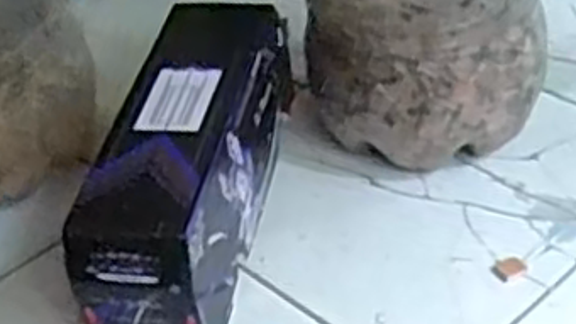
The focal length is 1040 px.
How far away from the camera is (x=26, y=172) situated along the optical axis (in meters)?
1.037

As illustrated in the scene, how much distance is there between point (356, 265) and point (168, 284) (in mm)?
204

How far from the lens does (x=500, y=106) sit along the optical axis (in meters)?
0.969

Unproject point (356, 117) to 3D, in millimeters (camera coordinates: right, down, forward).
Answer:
(65, -42, 982)

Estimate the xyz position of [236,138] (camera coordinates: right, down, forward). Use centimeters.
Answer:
(-4.4, -2.0, 88.8)

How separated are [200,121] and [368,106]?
0.173 metres

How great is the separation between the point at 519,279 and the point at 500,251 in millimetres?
33

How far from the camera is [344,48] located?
941 mm

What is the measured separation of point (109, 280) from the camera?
0.803 m

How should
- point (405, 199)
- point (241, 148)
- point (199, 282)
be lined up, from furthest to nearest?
1. point (405, 199)
2. point (241, 148)
3. point (199, 282)

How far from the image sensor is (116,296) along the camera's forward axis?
0.812m

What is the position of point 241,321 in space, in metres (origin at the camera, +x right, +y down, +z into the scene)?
(-0.039, 0.135, 0.888)

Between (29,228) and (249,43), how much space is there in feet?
1.101

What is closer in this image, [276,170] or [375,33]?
[375,33]

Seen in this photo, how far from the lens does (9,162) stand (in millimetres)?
1020

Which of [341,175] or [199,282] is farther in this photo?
[341,175]

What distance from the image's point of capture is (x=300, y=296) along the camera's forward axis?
909 mm

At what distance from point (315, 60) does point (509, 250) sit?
258mm

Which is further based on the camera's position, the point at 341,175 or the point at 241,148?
the point at 341,175

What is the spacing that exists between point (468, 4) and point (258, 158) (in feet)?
0.767

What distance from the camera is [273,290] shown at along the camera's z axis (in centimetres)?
91.0

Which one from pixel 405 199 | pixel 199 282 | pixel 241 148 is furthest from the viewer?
pixel 405 199

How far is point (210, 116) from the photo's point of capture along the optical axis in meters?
0.868
